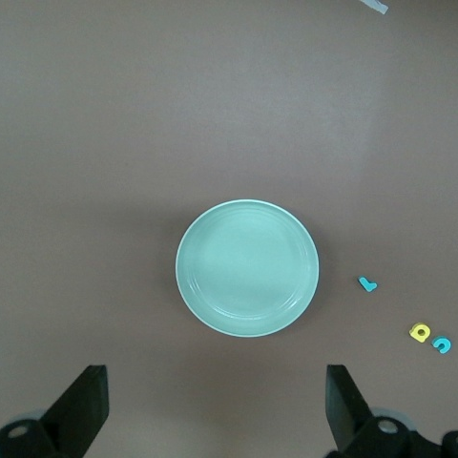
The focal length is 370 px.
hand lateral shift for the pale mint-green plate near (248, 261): 0.8 in right.
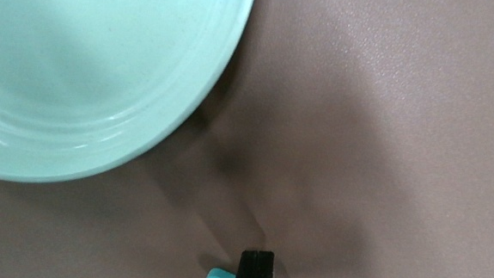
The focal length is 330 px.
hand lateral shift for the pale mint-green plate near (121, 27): 2.2 in left.
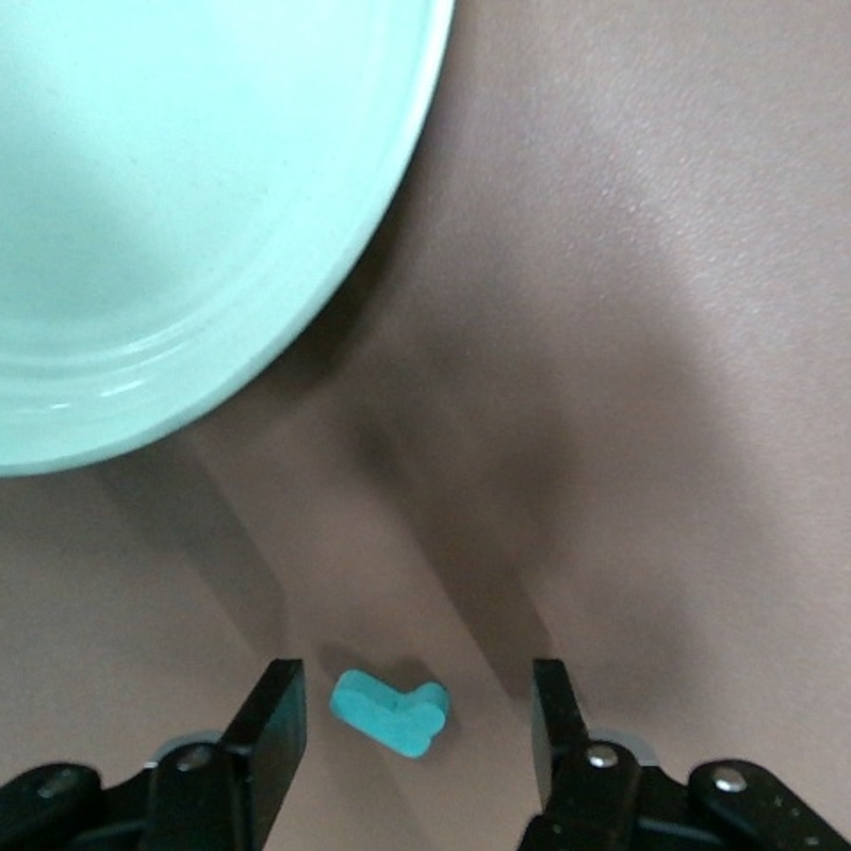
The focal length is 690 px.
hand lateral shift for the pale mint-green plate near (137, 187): 2.2 in left.
